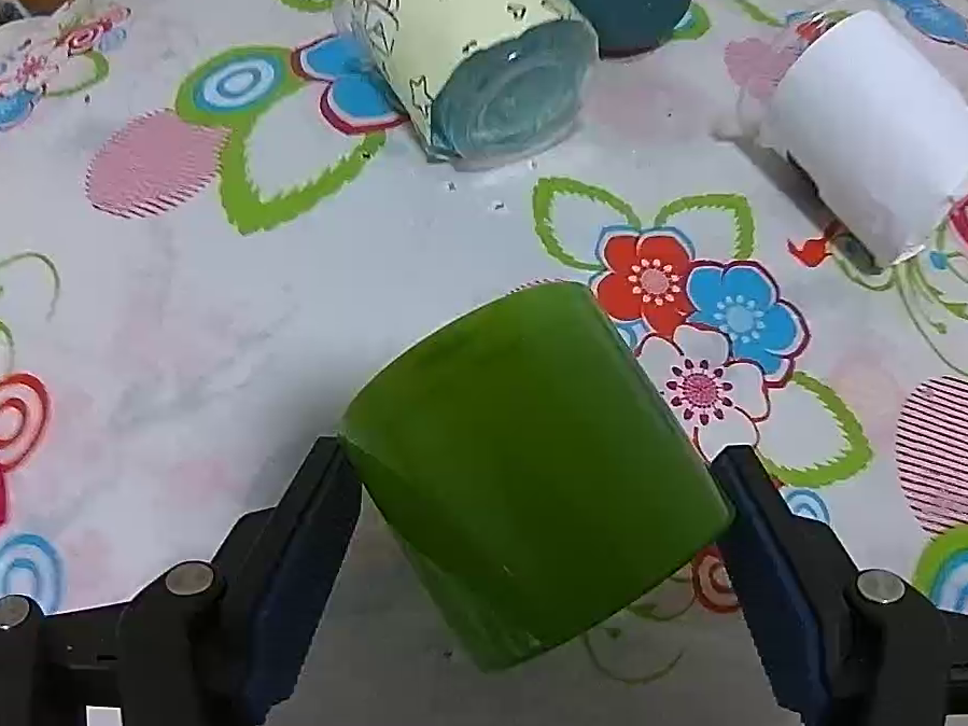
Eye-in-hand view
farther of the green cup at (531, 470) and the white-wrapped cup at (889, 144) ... The white-wrapped cup.
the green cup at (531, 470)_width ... 4.5 centimetres.
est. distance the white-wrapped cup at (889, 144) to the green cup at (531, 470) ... 16.1 centimetres.
